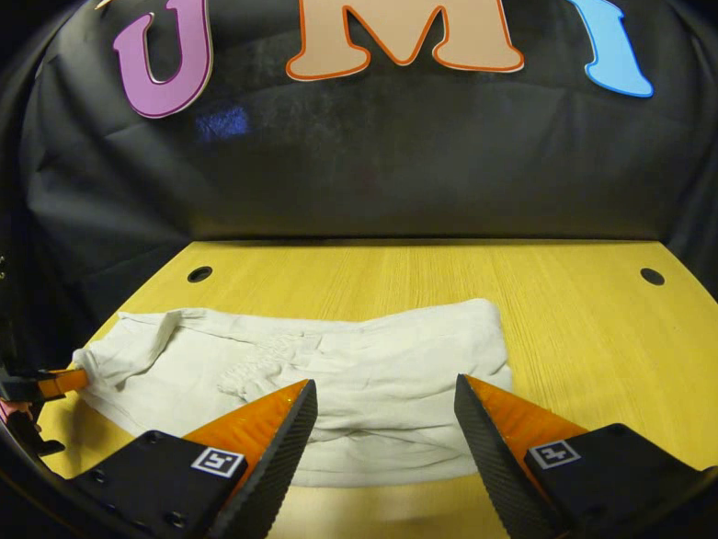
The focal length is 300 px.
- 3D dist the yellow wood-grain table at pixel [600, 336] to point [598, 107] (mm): 410
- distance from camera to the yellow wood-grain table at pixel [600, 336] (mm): 278
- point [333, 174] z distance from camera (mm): 473
